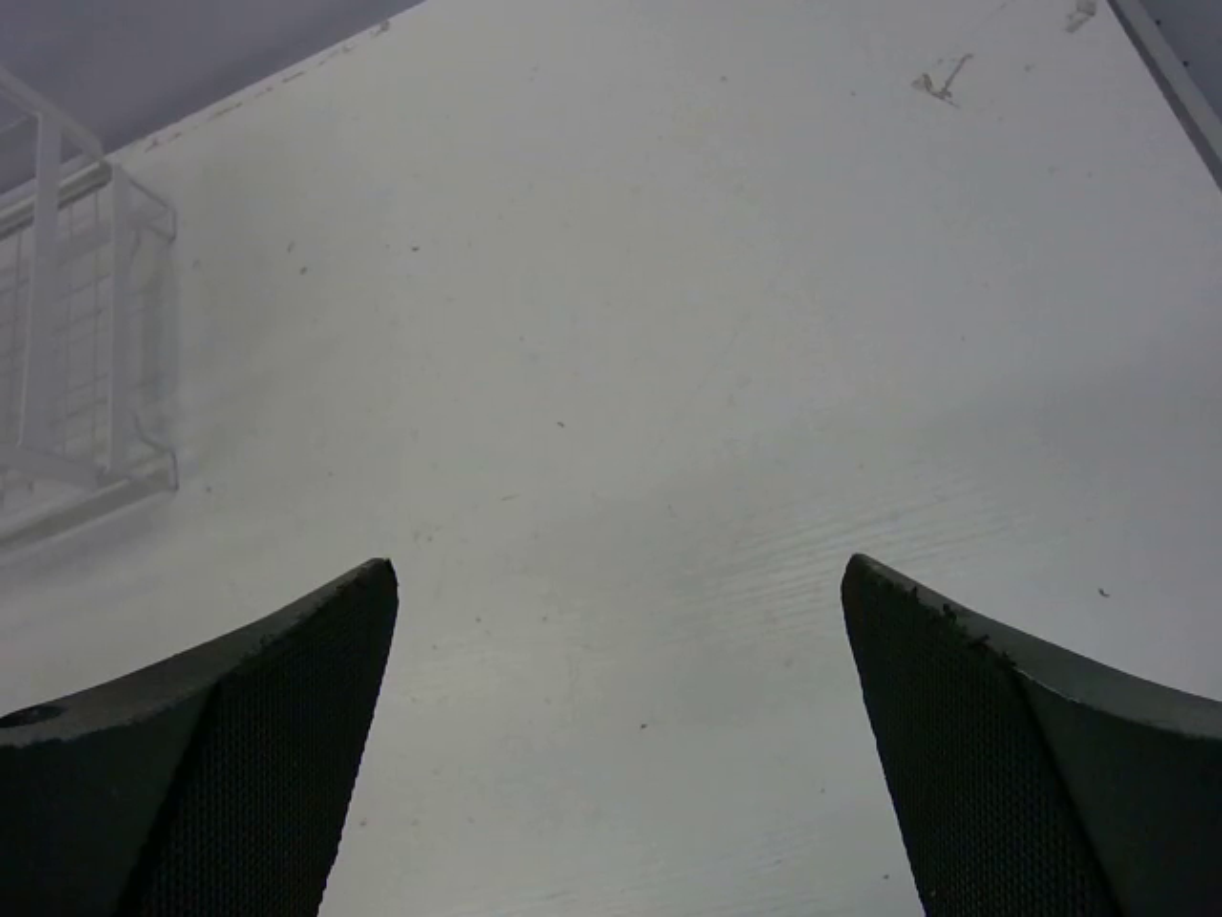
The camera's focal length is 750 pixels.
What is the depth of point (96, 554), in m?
0.524
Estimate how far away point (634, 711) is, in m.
0.381
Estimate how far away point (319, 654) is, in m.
0.113
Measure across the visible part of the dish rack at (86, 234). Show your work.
Actual size ≈ 28.4 cm
Edges: (88, 132), (88, 520)
Size in the image = 520 - 132 = 388 px
